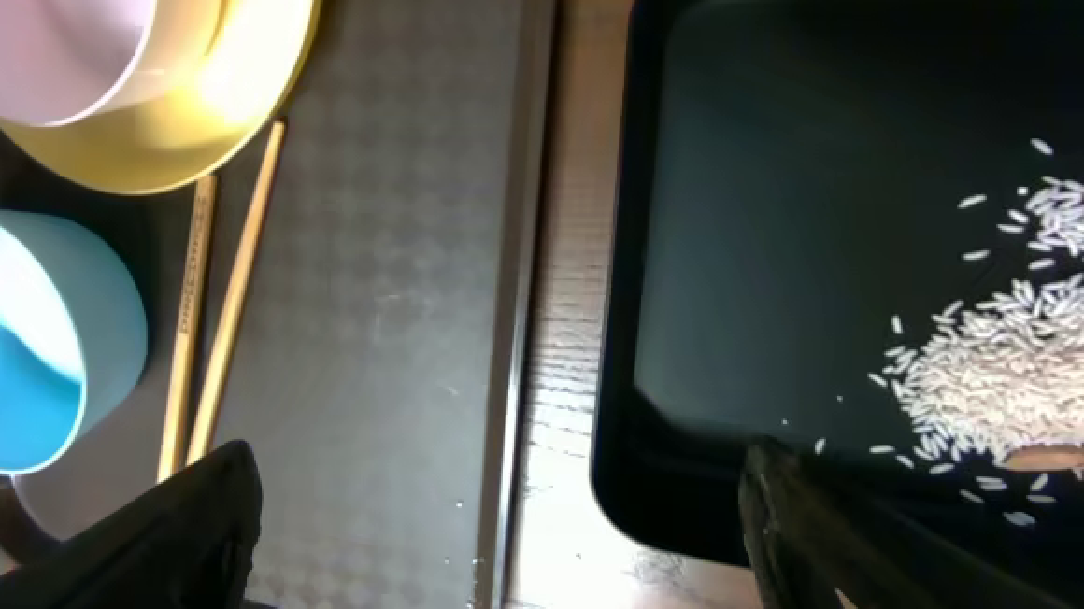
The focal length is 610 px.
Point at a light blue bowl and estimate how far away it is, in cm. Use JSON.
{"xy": [21, 340], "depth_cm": 30.6}
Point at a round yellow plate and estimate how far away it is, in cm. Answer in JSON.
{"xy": [139, 150], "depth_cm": 25.9}
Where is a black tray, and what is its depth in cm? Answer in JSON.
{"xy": [856, 68], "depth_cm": 18.8}
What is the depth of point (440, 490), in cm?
26.0
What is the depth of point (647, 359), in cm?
22.4
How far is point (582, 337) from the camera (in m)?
0.231
